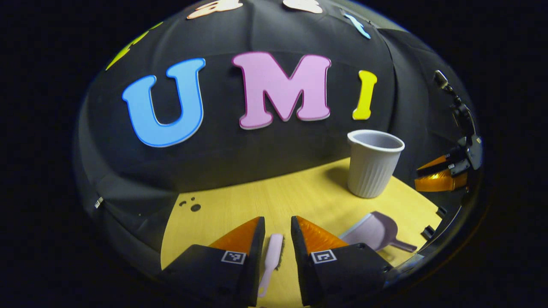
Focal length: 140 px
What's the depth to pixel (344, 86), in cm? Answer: That's 40.3 cm.
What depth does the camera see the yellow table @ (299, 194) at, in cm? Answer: Approximately 53.5 cm.
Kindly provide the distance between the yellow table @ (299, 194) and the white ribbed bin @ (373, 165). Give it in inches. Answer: approx 12.5 in
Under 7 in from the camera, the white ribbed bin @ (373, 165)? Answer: nope
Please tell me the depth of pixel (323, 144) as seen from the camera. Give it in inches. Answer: It's roughly 21.6 in from the lens.
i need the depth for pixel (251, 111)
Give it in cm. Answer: Estimated at 37.9 cm.
